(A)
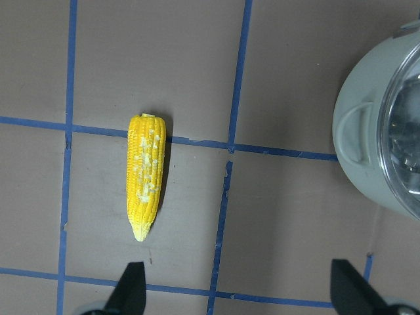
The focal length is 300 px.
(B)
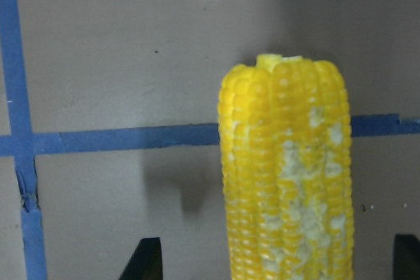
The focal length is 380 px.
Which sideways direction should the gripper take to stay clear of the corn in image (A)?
Right.
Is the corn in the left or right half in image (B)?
Right.
